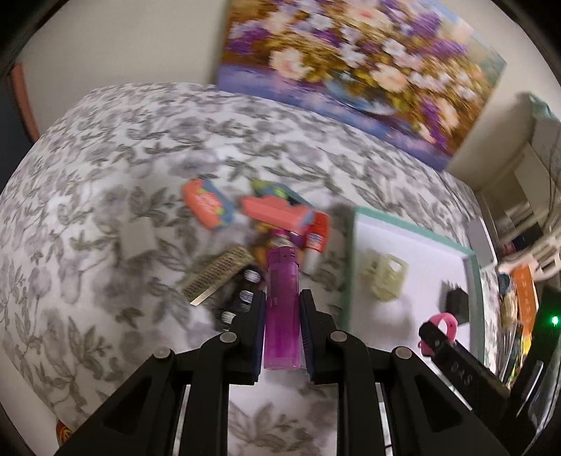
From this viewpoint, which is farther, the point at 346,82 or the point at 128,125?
the point at 346,82

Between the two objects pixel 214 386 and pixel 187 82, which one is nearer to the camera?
pixel 214 386

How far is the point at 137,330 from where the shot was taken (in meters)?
0.17

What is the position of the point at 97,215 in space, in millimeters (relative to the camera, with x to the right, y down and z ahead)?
(-247, -34, 213)

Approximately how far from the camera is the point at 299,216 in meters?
0.21

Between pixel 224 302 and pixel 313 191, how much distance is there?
0.19m

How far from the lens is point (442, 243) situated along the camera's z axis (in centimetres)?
28.7

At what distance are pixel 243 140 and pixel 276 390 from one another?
343 millimetres

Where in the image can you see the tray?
[470, 253]

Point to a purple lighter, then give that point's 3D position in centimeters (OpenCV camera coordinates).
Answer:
(282, 309), at (0.2, 3.8, 11.6)

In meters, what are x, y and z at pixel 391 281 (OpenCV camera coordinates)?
(0.129, 0.047, 0.222)

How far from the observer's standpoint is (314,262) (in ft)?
0.77

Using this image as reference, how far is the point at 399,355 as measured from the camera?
0.06 m

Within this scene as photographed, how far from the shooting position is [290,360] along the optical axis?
10.6 cm

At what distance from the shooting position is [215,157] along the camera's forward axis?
286mm

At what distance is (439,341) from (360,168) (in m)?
0.29

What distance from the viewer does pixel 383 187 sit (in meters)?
0.33

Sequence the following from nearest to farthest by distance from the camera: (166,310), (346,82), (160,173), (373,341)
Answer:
(166,310) → (373,341) → (160,173) → (346,82)

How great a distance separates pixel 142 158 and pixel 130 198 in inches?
3.13
